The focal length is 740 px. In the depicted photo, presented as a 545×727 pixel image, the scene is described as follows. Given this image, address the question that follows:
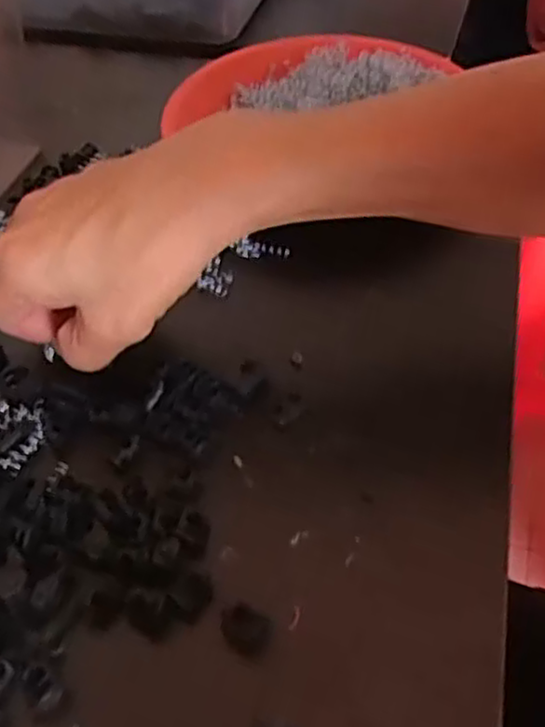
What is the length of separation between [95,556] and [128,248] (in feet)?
0.368

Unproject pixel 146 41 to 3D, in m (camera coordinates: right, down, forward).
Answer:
(-0.105, -0.268, 0.582)

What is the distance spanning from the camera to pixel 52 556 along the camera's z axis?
279 mm

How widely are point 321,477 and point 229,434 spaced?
0.042 m

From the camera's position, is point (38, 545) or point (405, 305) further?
point (405, 305)

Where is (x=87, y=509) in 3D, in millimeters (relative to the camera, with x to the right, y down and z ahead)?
(-71, 55, 291)

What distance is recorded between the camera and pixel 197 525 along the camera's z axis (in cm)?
28.6

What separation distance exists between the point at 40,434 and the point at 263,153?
154mm

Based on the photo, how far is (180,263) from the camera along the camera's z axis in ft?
0.902

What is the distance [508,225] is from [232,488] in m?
0.153

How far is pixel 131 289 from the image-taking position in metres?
0.278

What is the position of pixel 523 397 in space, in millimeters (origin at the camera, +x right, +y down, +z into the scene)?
(364, 47, 1087)

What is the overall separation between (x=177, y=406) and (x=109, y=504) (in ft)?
0.169

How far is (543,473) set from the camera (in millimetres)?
1095

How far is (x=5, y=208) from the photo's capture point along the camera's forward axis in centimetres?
41.0

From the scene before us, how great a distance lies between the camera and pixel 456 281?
1.268 ft

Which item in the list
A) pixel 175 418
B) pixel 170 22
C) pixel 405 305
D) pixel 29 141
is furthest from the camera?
pixel 170 22

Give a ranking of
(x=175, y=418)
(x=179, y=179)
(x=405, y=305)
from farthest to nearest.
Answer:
1. (x=405, y=305)
2. (x=175, y=418)
3. (x=179, y=179)

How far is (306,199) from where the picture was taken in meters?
0.266

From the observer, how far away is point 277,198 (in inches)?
10.42

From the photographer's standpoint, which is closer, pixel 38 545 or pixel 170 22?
pixel 38 545

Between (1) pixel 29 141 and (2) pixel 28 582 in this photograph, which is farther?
(1) pixel 29 141

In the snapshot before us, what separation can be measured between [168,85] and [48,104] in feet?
0.288
